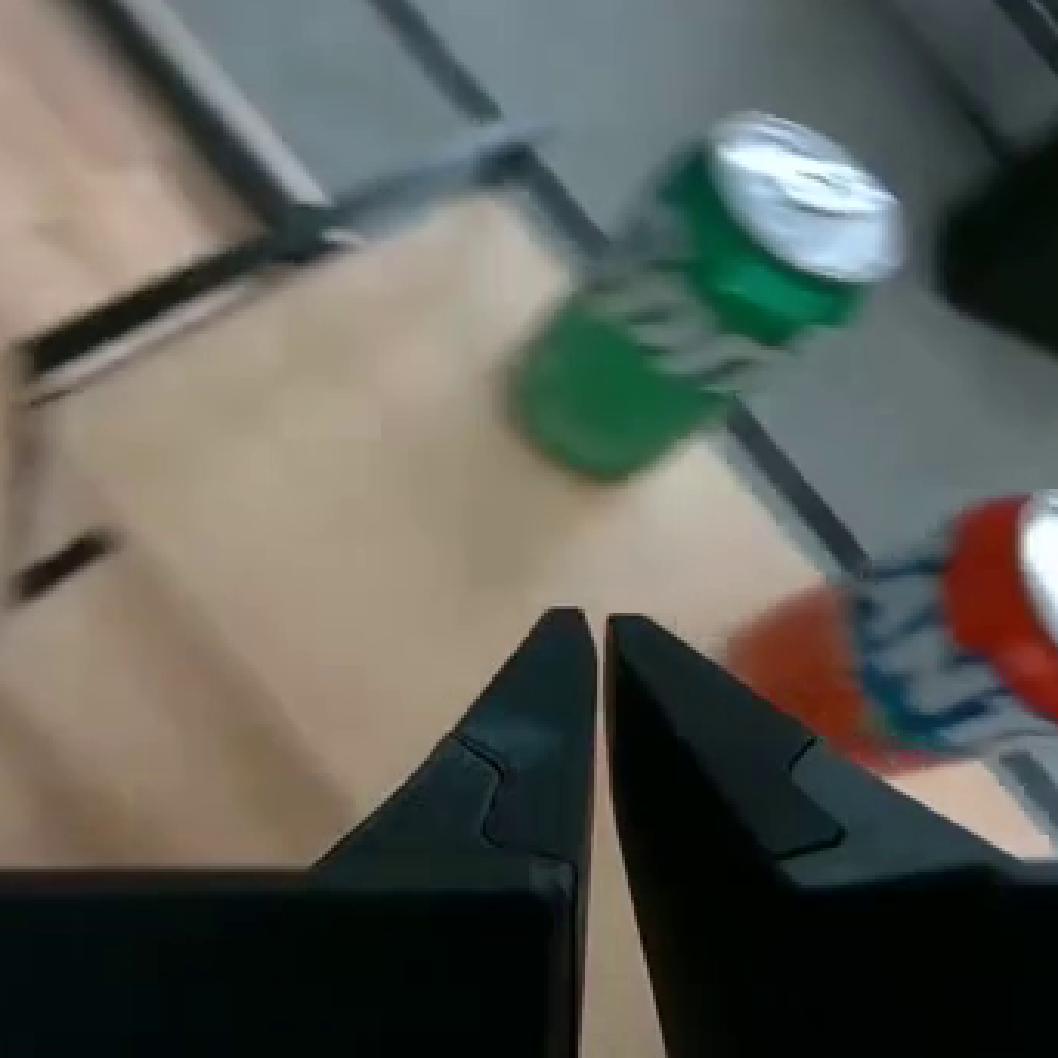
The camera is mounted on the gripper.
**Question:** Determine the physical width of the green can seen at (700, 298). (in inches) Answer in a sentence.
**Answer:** For the green can seen at (700, 298), the width is 2.1 inches.

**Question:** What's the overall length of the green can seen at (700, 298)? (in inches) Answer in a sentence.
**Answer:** Physically, the green can seen at (700, 298) is about 5.1 inches in length.

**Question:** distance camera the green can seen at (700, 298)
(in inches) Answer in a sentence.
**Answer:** The green can seen at (700, 298) is at a depth of 10.5 inches.

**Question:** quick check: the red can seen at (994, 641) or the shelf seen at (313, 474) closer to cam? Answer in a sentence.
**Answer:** Depth-wise, of the red can seen at (994, 641) and the shelf, the nearer is the red can.

